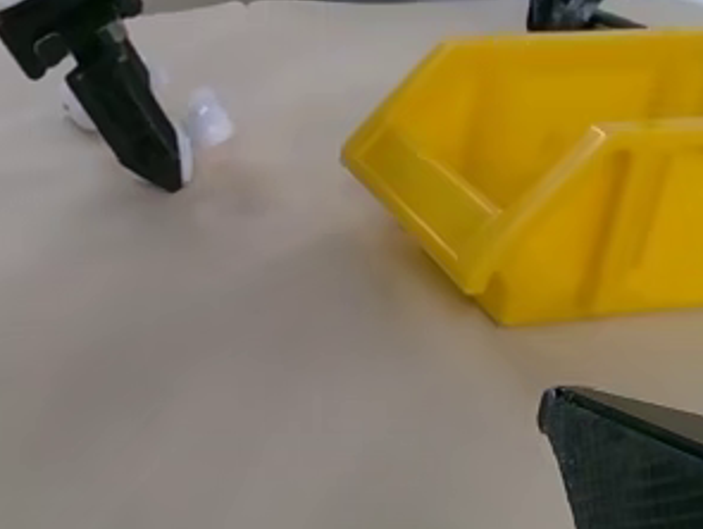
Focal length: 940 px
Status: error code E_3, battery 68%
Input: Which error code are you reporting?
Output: E_3
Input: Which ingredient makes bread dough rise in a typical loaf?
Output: Yeast
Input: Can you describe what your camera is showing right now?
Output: A yellow open-fronted plastic bin sits on a pale, plain surface at the right. At the upper left, a black gripper-like finger reaches down next to some small whitish, translucent pieces. Another dark, angular part pokes in at the lower right corner.
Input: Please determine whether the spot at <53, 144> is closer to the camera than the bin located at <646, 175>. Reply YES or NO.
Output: NO
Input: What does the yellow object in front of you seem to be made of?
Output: Plastic
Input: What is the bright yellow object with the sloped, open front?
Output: A storage bin
